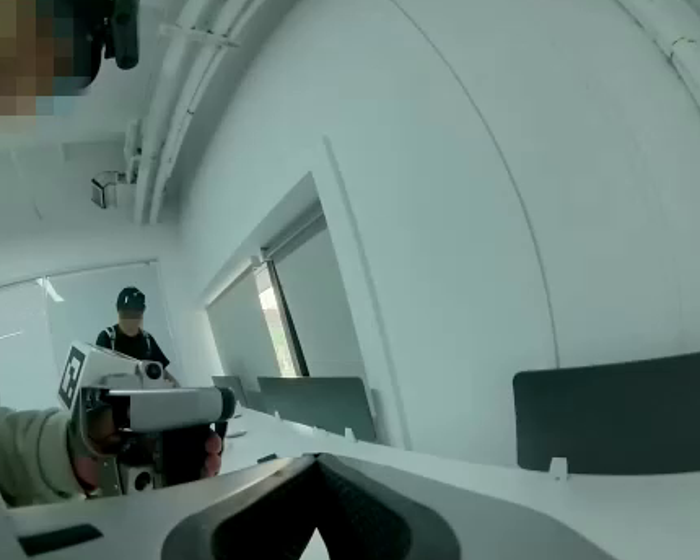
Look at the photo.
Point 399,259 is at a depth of 74.4cm.
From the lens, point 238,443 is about 89.3cm away.
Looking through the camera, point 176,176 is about 220.3cm away.
